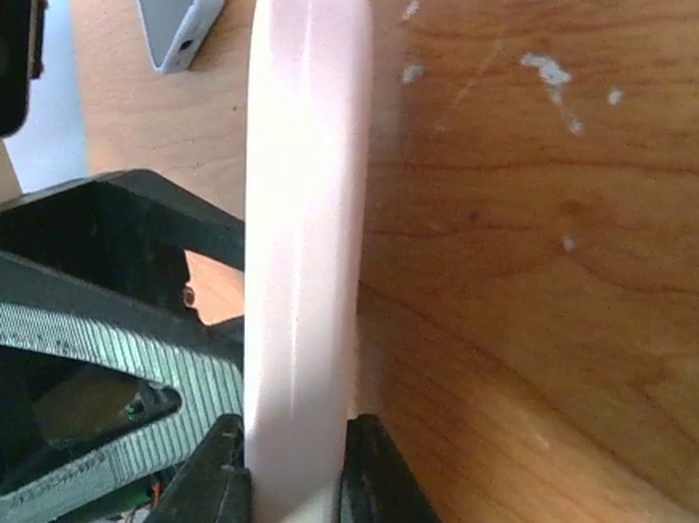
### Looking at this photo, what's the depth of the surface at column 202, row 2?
The depth of the surface at column 202, row 2 is 18.9 cm.

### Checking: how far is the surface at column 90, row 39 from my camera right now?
The distance from the camera to the surface at column 90, row 39 is 43.6 cm.

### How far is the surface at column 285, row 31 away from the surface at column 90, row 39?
The Euclidean distance from the surface at column 285, row 31 to the surface at column 90, row 39 measures 44.0 cm.

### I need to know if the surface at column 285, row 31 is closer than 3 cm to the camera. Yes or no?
no

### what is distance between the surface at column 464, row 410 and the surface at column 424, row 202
The estimated distance from the surface at column 424, row 202 to the surface at column 464, row 410 is 4.1 cm.

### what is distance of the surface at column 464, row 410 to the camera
In camera coordinates, the surface at column 464, row 410 has a depth of 12.5 cm.

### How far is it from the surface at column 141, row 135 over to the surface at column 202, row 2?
The straight-line distance between the surface at column 141, row 135 and the surface at column 202, row 2 is 16.3 cm.

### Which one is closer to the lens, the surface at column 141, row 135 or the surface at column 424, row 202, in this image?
Between the surface at column 141, row 135 and the surface at column 424, row 202, the one more in the foreground is the surface at column 424, row 202.

